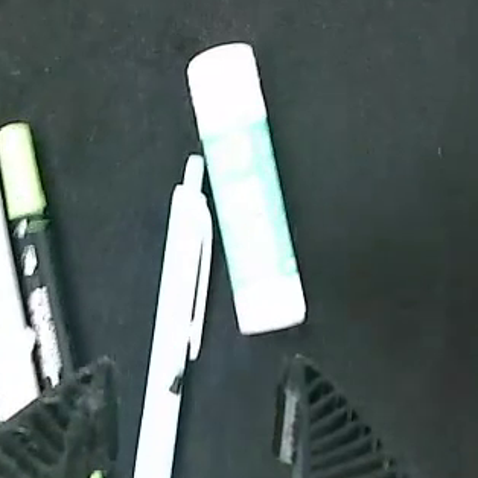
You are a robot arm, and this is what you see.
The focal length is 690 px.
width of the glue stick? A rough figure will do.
Approximately 0.02 meters
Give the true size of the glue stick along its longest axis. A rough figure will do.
Approximately 0.09 meters
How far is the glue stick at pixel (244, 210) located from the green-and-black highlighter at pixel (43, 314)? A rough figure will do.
Approximately 0.07 meters
